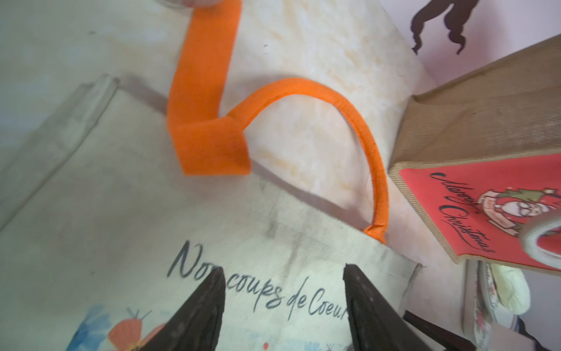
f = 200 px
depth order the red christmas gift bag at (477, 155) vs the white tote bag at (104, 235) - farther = The red christmas gift bag.
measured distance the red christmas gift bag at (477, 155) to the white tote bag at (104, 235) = 33.5cm.
